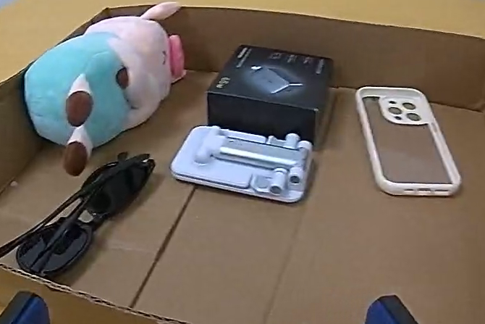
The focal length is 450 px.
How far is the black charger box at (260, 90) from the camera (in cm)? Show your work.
Actual span: about 10.5 cm
Endpoints: (213, 82), (328, 102)
Span in pixels = sqrt((328 - 213)^2 + (102 - 82)^2) = 117 px
Depth = focal length * actual span / span in pixels = 450 * 10.5 / 117 = 40.4 cm
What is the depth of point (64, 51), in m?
0.365
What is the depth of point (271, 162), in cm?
35.3
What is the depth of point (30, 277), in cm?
20.7
